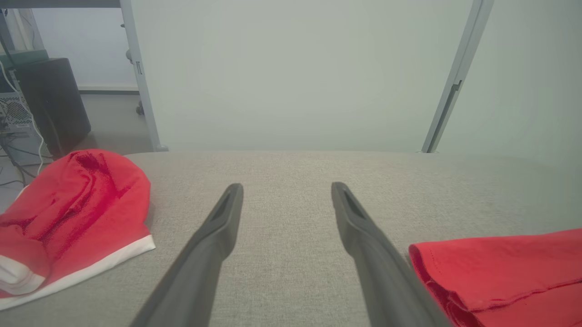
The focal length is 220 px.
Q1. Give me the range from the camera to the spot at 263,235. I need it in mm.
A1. Maybe 257 mm.

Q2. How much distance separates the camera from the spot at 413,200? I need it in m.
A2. That's 0.328 m.

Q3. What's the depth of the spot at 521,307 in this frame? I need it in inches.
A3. It's 7.4 in away.

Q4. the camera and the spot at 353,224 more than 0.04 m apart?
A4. Yes

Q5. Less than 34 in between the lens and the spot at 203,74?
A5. Yes

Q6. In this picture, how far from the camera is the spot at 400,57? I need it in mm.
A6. 687 mm, roughly.

